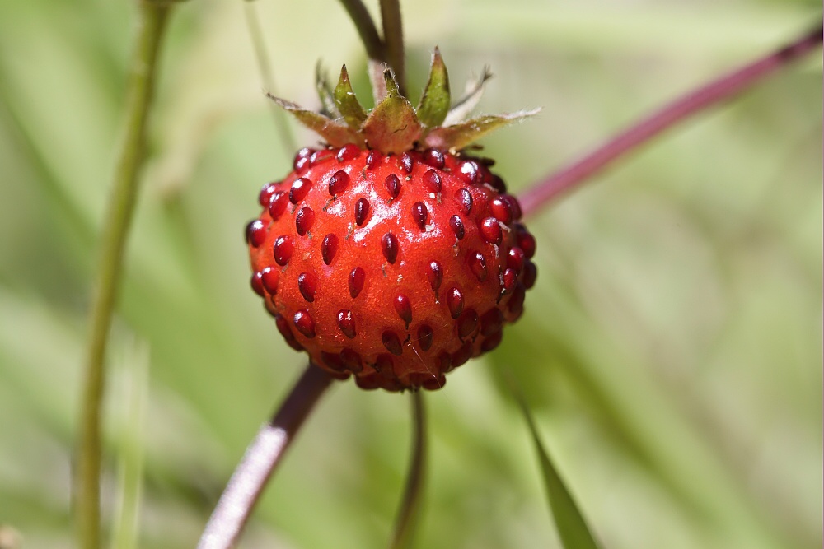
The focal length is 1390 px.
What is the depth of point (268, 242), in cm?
6.2
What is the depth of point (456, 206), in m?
0.06
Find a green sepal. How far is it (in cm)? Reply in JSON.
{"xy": [472, 129], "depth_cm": 6.2}
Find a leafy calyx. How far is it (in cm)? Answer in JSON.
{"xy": [400, 113], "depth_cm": 6.0}
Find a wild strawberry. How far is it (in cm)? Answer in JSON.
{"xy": [392, 239], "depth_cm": 5.9}
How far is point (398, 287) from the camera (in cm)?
5.9
